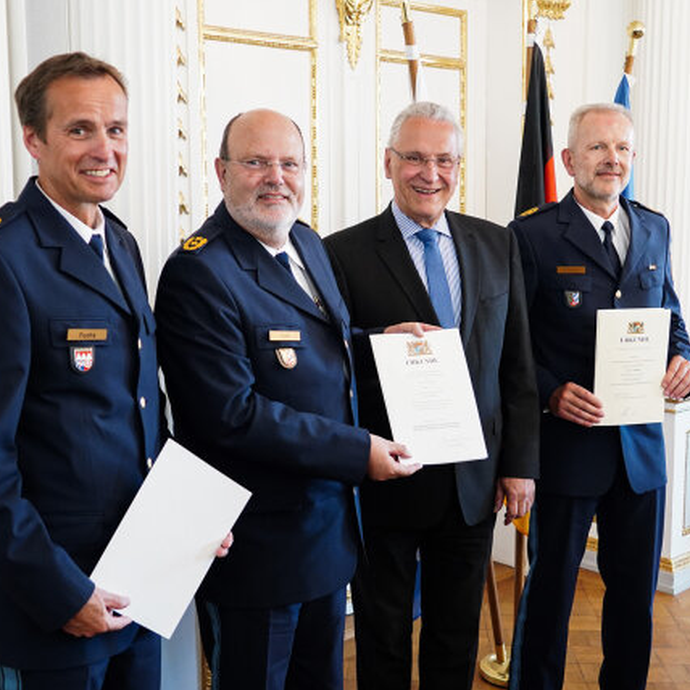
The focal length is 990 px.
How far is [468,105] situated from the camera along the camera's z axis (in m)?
4.41

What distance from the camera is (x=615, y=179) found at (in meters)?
2.65

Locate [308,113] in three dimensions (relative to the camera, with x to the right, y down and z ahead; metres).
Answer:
(-0.14, -0.89, 3.78)

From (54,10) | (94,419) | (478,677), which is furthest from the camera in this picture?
(478,677)

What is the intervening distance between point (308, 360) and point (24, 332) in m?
0.63

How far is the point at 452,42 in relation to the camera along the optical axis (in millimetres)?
4324

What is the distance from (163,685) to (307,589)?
27.0 inches

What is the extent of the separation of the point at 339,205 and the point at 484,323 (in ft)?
5.52

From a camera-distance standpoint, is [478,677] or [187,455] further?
[478,677]

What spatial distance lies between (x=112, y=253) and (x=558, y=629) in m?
1.66

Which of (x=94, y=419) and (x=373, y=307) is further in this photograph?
(x=373, y=307)

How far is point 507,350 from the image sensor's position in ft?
8.01

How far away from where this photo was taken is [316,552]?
6.55ft

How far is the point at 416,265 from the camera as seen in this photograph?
7.80 ft

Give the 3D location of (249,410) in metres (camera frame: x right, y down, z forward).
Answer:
(-0.18, 0.12, 1.86)

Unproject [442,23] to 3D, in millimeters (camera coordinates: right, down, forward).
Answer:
(423, -1397, 4273)

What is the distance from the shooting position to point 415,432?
2134 mm

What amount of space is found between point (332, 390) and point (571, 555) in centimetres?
103

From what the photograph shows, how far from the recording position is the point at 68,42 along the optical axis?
2.30 m

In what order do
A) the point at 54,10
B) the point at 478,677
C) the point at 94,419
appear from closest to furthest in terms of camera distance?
the point at 94,419 → the point at 54,10 → the point at 478,677

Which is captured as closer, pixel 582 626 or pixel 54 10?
pixel 54 10

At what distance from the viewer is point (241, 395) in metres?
1.87

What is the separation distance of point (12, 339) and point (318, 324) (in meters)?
0.69
